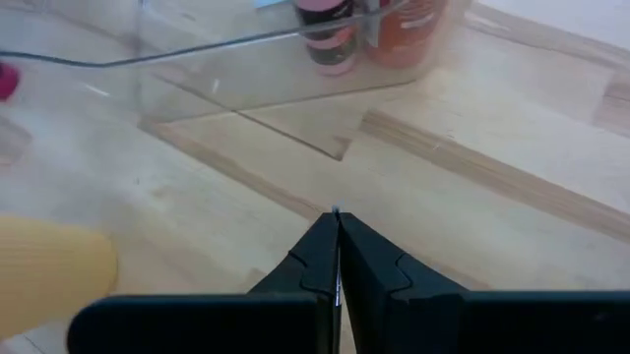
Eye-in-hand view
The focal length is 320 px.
[request] I'd like the distance from the camera to pixel 349,332. Measure in centimeters.
[reply] approx. 19.3 centimetres
[request] I'd like the distance from the camera to pixel 493,66. Measure in centimeters.
[reply] approx. 21.5 centimetres
[request] Depth reading at pixel 612,72? Measure in centimeters.
[reply] approx. 20.2 centimetres
[request] So how far away from us is pixel 243,87 in this picture? Measure in centimeters.
[reply] approx. 24.2 centimetres
[request] Need to know the nearer one: pixel 91,117 or pixel 315,37.
[reply] pixel 315,37
[request] depth of pixel 510,61
Measure in centimeters.
[reply] approx. 21.4 centimetres
